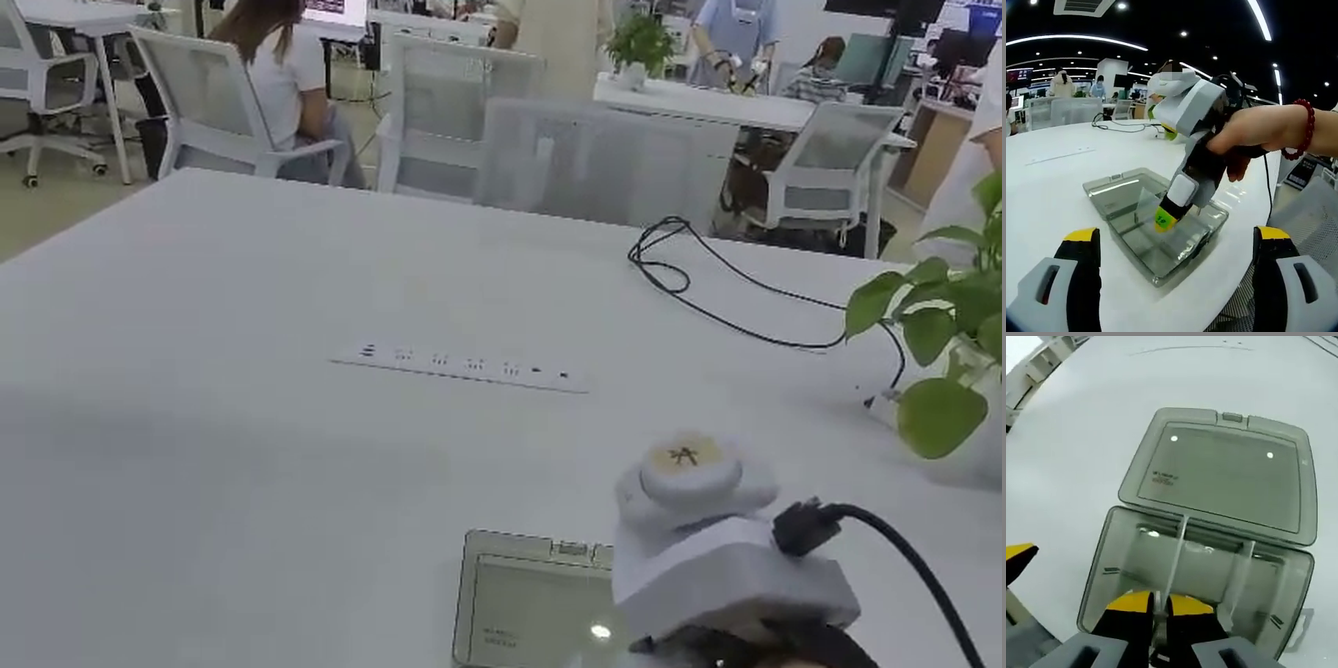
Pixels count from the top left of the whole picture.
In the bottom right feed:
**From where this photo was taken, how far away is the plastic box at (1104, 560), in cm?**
Its depth is about 13.6 centimeters.

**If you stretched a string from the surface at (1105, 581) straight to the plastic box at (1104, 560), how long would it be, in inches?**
Just about 0.9 inches.

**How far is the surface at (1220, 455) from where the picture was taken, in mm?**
153 millimeters.

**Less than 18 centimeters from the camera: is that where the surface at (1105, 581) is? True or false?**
true

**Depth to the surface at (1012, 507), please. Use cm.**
Roughly 25.1 centimeters.

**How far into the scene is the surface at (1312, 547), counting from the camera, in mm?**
134 millimeters, roughly.

